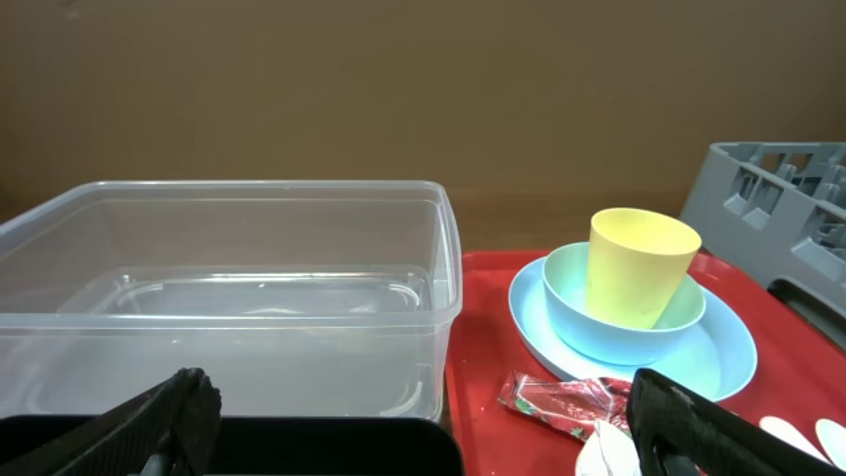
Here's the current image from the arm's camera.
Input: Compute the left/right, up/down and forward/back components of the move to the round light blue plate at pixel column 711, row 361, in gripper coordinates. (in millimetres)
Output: 223 mm to the right; 157 mm down; 183 mm forward.
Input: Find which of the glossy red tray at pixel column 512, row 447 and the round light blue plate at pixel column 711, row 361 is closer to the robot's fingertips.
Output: The glossy red tray.
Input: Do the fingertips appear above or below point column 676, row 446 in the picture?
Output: Above.
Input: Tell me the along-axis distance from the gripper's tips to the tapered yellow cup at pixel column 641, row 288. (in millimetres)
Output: About 195 mm.
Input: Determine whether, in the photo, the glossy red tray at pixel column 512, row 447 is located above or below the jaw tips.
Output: Below.
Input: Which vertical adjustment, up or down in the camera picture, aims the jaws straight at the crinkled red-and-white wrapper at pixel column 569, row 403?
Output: Down.
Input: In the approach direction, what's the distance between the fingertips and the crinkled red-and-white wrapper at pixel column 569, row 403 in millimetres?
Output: About 137 mm.
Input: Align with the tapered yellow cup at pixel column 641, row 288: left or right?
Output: Right.
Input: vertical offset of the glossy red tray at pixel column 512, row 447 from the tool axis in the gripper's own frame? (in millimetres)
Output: 166 mm down.
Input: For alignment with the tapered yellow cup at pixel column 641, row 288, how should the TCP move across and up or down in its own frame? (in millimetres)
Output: 160 mm to the right; 98 mm down.
